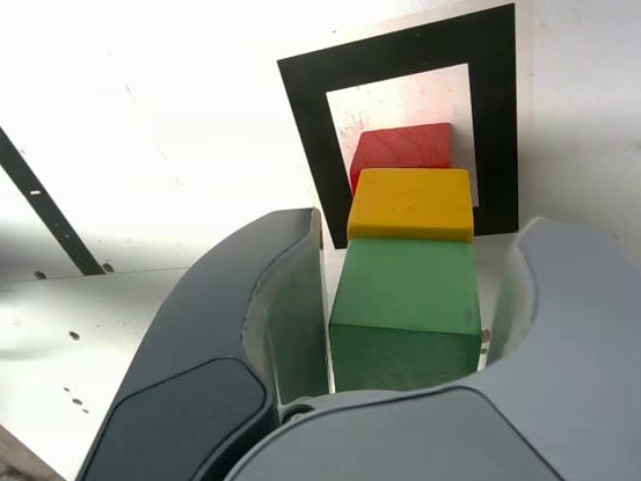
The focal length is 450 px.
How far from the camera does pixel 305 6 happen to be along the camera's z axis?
7.34 inches

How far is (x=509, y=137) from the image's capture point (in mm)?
202

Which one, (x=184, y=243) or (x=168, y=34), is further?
(x=184, y=243)

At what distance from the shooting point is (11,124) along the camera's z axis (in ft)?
0.825

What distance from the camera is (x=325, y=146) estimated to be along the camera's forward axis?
0.223 meters

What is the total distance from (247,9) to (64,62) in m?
0.101

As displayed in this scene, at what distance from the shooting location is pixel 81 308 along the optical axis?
34.6 centimetres

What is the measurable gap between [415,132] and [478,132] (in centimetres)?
2.8

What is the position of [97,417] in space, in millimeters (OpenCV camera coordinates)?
(-232, 185, 461)

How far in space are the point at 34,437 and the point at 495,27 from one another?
632 mm

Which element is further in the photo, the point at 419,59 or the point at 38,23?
the point at 38,23

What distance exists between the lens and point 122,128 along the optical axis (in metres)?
0.239

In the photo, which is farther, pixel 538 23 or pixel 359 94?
pixel 359 94

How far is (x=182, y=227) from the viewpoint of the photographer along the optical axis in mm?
274

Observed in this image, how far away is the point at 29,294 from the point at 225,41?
0.892 feet

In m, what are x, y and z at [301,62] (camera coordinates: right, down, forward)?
(-0.008, -0.078, 0.200)

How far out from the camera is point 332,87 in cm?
20.4

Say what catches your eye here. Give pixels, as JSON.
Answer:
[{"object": "green cube", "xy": [406, 294]}, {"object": "yellow cube", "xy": [412, 203]}]
